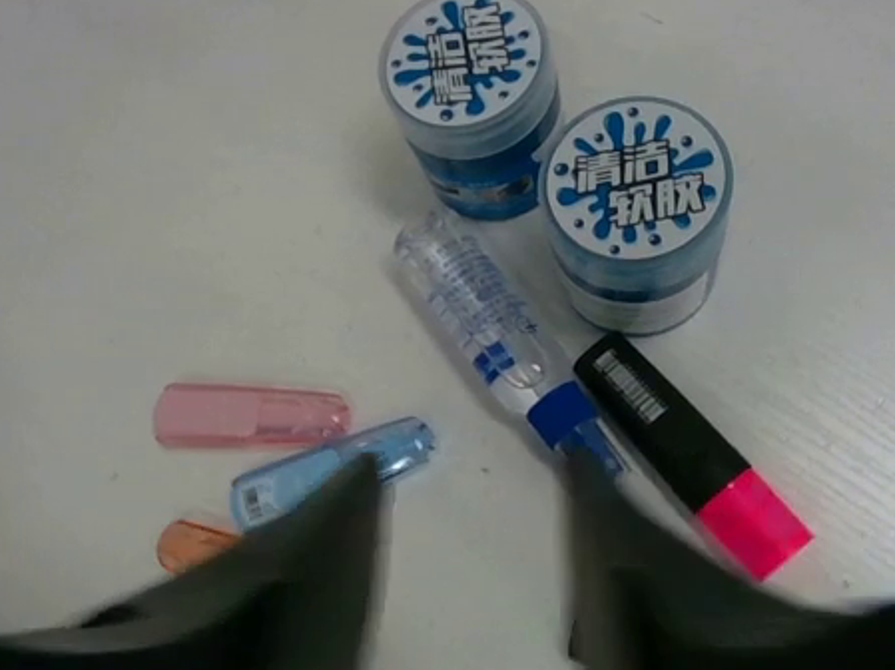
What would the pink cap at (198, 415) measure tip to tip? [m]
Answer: 0.083 metres.
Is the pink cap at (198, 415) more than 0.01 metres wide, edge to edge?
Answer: Yes.
